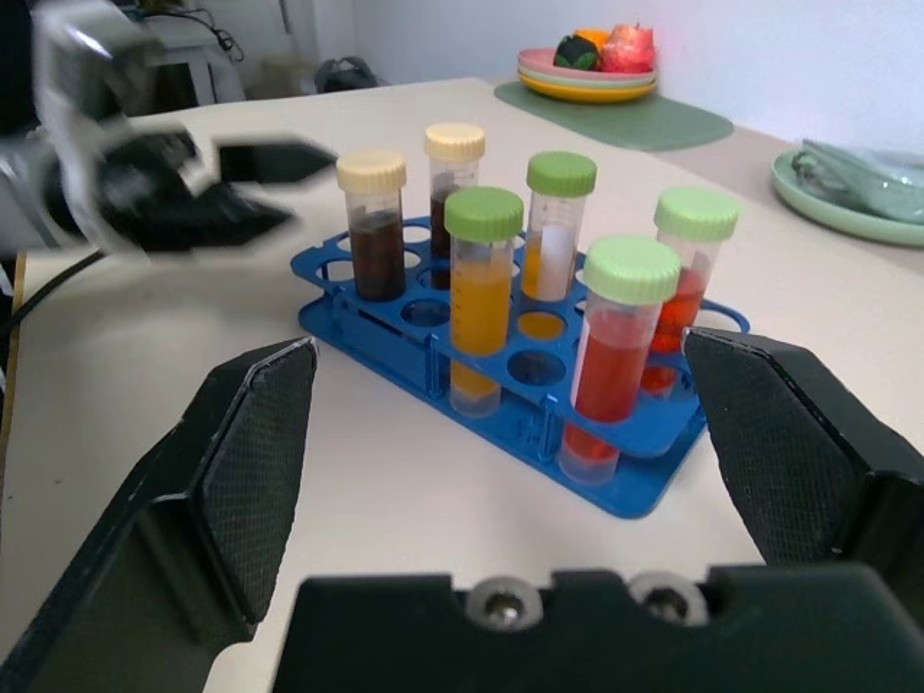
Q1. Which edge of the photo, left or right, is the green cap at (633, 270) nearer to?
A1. right

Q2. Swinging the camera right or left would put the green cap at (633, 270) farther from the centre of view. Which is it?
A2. left

